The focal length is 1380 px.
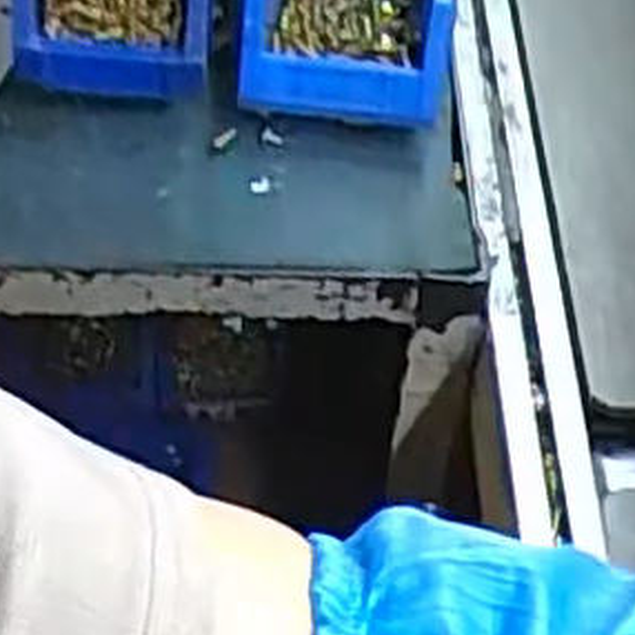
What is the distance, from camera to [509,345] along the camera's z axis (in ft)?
2.302

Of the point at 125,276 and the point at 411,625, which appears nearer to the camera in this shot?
the point at 411,625

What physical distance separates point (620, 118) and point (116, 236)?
1.045 ft

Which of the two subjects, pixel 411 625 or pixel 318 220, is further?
pixel 318 220

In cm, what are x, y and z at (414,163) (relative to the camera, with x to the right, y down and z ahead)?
(5.1, -8.2, 73.2)

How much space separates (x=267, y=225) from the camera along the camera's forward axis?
27.87 inches

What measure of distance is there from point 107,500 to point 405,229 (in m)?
0.466

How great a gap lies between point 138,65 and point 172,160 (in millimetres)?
52

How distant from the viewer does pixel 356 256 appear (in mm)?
693

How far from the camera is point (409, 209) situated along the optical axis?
0.718 metres

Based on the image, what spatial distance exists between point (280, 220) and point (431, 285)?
0.085 m

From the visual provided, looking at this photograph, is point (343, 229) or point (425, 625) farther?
point (343, 229)

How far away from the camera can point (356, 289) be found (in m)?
0.692

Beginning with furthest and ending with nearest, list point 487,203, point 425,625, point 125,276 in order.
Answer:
point 487,203 → point 125,276 → point 425,625

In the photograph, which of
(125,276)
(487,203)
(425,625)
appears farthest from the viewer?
(487,203)

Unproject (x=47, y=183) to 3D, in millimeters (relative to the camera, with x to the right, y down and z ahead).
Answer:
(-138, -69, 714)

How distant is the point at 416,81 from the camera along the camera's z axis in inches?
28.72

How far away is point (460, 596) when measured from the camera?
10.55 inches

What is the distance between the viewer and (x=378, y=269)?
27.22 inches

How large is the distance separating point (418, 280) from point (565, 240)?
11.1cm

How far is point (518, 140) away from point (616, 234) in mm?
89

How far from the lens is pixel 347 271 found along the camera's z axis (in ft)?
2.254

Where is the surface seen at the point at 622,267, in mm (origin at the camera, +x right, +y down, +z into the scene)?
(168, -27, 752)
